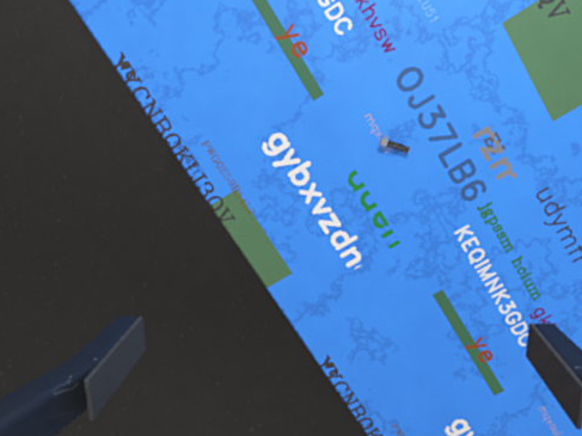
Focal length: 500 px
Which of pixel (214, 72) and pixel (135, 314) is at the front, depth-wise? Answer: pixel (214, 72)
Distance, the bolt at (392, 145) to pixel (214, 72)? Answer: 0.15 meters
Taking pixel (63, 61) as the reference, how far behind it is pixel (169, 405) in depth? Answer: 0.21 meters
what depth is the bolt at (392, 145) at Answer: 0.38 meters
Where along the depth axis is pixel (91, 194), counting from the camera? Answer: 1.36 meters
For this image, determine the depth of pixel (194, 296). Answer: 1.40 meters
Tell me how far into the scene pixel (544, 50) sits, measured from the camera. Answer: 0.36 meters
